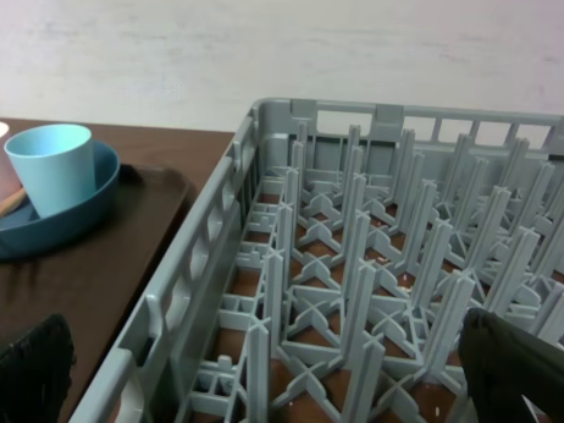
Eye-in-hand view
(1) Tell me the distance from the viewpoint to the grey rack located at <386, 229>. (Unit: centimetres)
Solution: The depth is 39.1 cm.
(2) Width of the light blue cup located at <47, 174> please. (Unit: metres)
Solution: Probably around 0.069 m.
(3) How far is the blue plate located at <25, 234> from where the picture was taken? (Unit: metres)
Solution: 0.336 m, roughly.
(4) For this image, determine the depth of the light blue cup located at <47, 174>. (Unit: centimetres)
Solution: About 35.3 cm from the camera.
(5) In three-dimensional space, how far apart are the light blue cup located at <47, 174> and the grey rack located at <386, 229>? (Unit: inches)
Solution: Just about 12.7 in.
